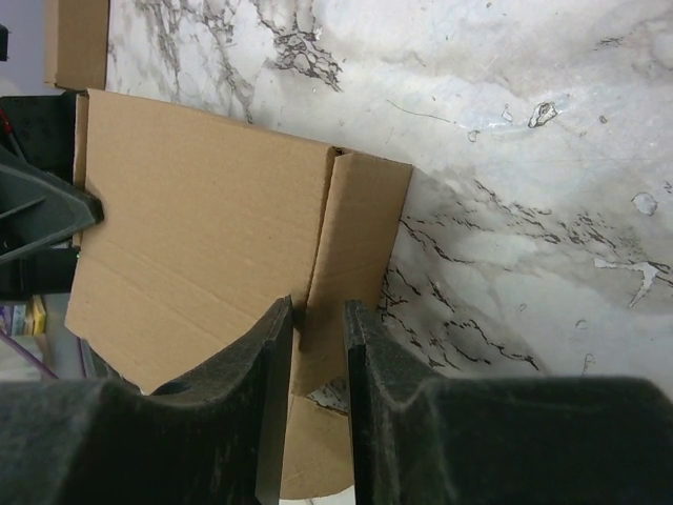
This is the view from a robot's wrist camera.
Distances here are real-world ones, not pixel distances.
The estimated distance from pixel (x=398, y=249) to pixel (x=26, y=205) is 21.0 centimetres.
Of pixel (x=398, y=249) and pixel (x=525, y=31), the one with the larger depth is pixel (x=398, y=249).
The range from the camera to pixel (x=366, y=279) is 17.1 centimetres.
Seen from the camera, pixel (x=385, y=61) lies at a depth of 18.2 centimetres.
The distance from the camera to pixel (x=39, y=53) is 61.4 centimetres.
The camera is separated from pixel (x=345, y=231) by 14.8 centimetres.
